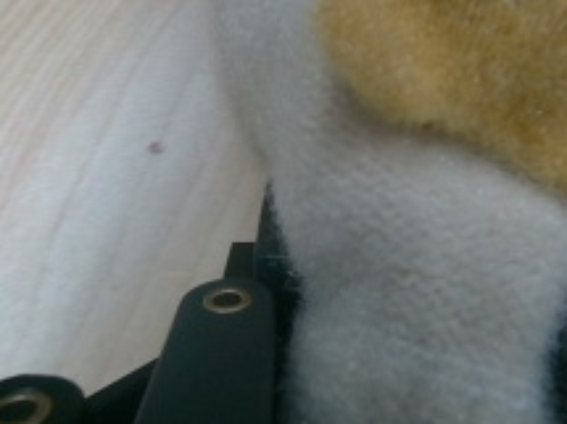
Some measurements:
Give me the direct distance from the plush toy at (x=428, y=343) to the point at (x=178, y=391). (Unit: meters) Leave out the unit.
=> 0.029
How much is the distance from the point at (x=428, y=296) to the point at (x=549, y=422), in meters? Leave out the unit.
=> 0.020
Need to know the nearer one: the point at (x=154, y=135) or the point at (x=549, y=422).
=> point at (x=549, y=422)
Depth of the point at (x=72, y=396) from the viewer, in meters? Leave out the unit.
=> 0.066
From this vantage point, how far off is the plush toy at (x=428, y=343), in meters? Leave out the unit.
=> 0.066
How far does the camera sit from the point at (x=386, y=206), in meters? Leave out the unit.
=> 0.067
